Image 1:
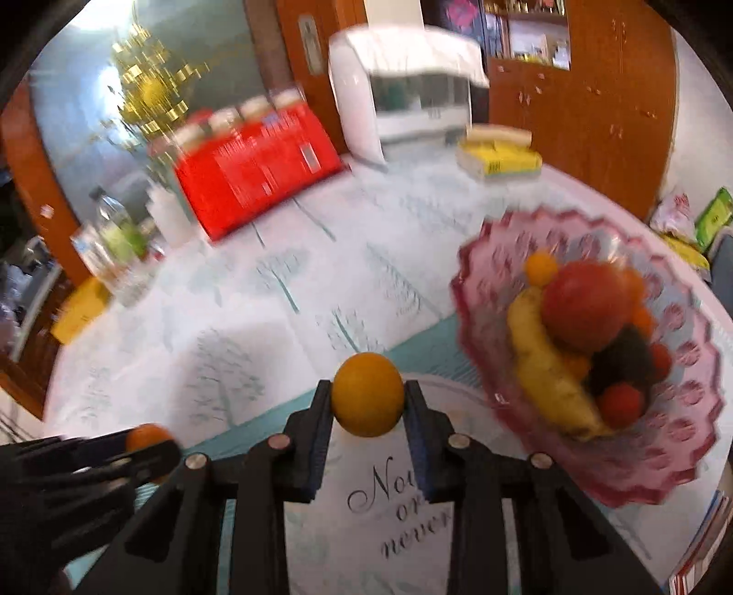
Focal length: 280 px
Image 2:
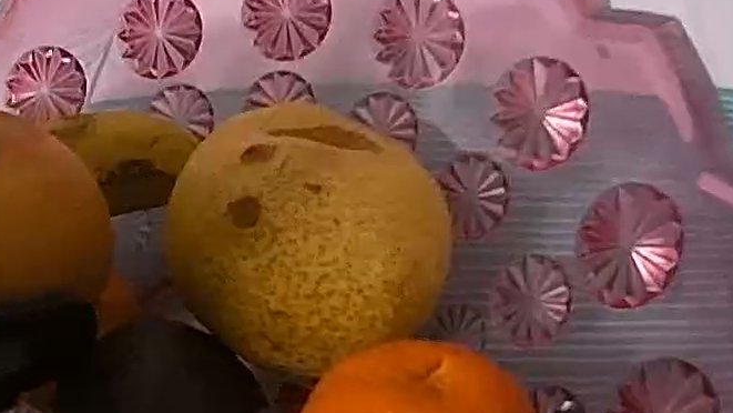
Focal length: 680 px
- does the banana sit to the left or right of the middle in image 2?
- Left
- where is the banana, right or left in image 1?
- Right
